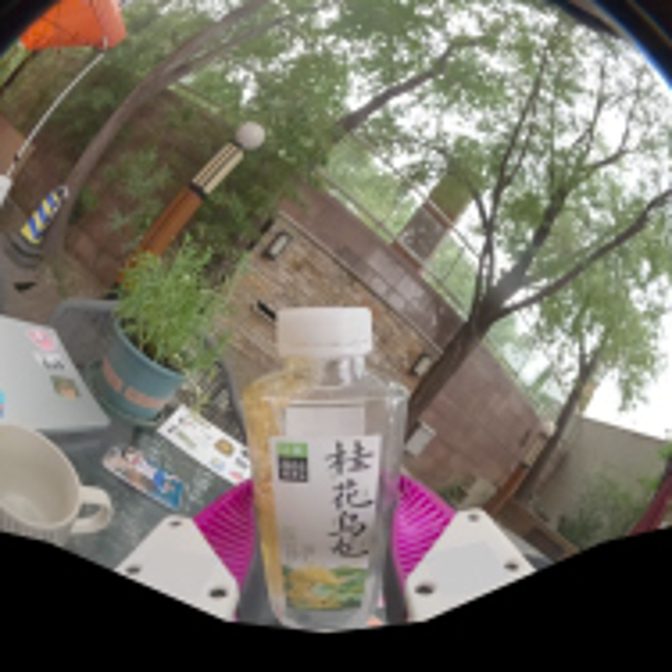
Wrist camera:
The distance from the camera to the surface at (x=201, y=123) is 2.3 m.
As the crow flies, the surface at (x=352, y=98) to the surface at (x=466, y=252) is 2.4 m.
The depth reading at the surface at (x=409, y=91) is 2.5 m.
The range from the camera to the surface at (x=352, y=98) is 2.5 m.
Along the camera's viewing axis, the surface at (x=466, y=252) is 3.7 m out.
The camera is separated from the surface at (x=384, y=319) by 3.5 m.
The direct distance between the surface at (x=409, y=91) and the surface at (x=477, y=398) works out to 4.1 m.
